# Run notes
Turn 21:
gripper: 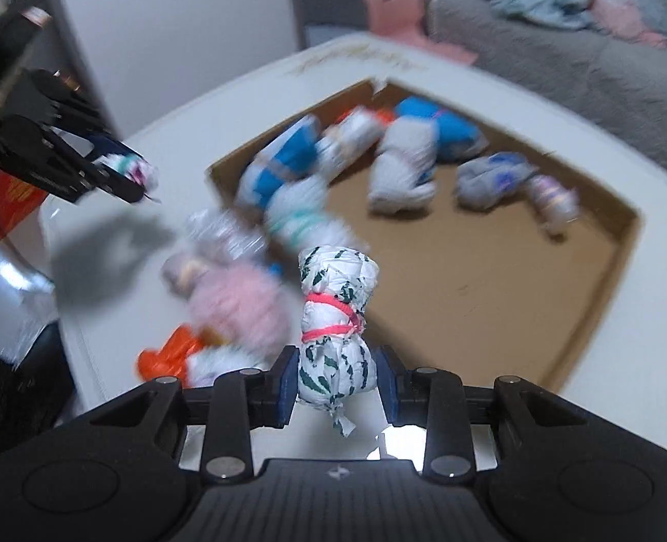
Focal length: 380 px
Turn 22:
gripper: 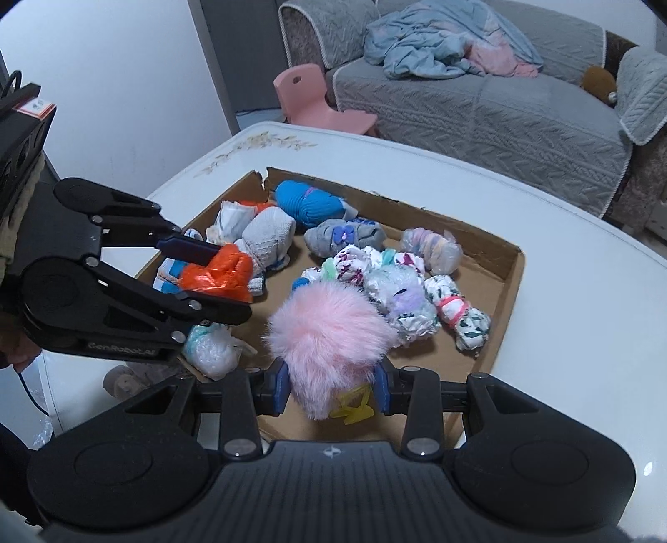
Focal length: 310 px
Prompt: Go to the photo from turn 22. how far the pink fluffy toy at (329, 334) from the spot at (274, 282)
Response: Roughly 17.1 centimetres.

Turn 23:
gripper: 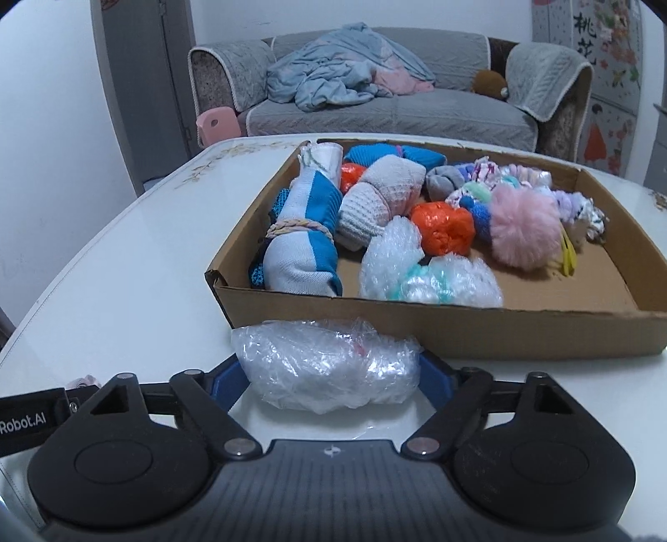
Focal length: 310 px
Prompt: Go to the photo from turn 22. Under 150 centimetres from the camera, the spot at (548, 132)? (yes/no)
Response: Yes.

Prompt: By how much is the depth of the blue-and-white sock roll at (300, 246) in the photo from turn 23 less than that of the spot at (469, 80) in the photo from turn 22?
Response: 60.1 centimetres.

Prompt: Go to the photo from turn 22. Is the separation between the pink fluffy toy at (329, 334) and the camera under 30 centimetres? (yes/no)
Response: Yes.

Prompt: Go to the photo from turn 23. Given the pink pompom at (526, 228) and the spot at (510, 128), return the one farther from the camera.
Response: The spot at (510, 128).

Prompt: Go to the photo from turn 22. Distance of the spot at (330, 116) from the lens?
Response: Roughly 99.7 centimetres.

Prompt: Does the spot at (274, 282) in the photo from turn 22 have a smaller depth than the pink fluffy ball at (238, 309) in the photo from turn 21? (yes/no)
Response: No.

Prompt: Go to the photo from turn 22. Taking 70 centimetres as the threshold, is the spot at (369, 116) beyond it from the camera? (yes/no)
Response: Yes.

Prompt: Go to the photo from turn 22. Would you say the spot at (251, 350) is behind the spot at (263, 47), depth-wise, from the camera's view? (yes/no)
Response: No.

